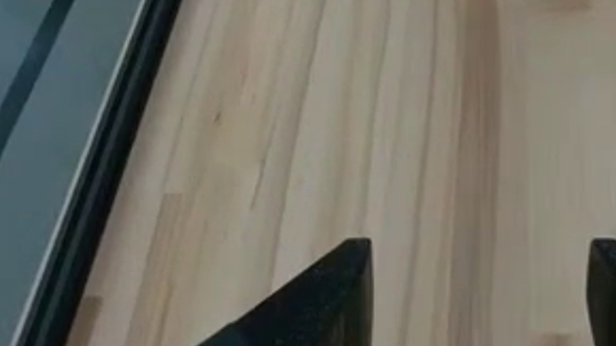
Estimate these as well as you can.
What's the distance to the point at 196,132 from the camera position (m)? 0.531
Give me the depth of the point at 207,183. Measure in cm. 50.4
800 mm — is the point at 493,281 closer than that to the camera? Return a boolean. True
